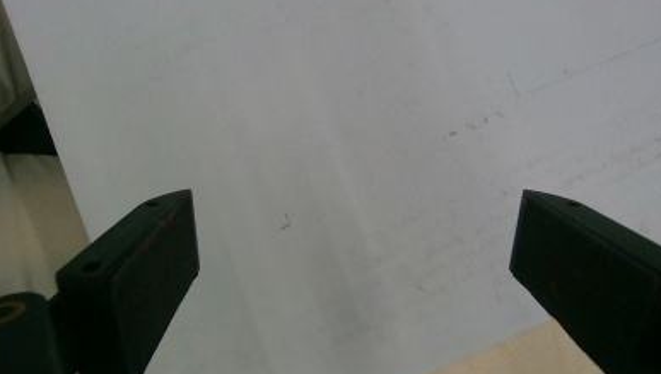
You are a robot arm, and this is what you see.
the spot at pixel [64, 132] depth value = 19.5 cm.
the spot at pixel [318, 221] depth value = 19.9 cm.
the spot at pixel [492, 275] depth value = 20.2 cm.
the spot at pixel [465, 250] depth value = 20.2 cm.
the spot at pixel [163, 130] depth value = 19.8 cm.
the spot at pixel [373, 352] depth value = 19.3 cm.
